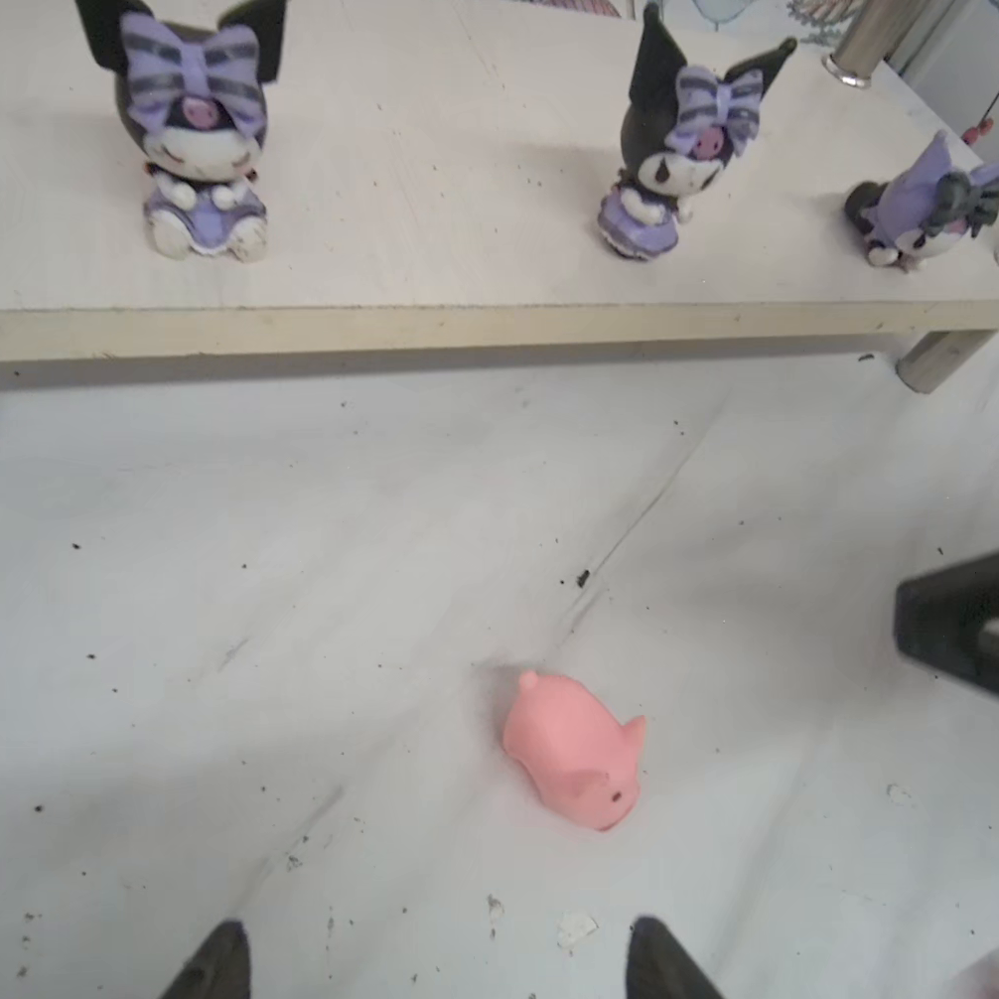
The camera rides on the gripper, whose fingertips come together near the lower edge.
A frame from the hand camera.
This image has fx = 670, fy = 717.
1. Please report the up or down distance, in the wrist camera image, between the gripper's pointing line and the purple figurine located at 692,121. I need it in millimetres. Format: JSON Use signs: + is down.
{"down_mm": -112}
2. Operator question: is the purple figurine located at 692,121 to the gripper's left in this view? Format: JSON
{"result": false}
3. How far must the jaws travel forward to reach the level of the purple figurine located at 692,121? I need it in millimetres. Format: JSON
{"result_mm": 171}
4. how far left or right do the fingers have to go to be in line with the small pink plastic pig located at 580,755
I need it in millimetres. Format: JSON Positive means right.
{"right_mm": 42}
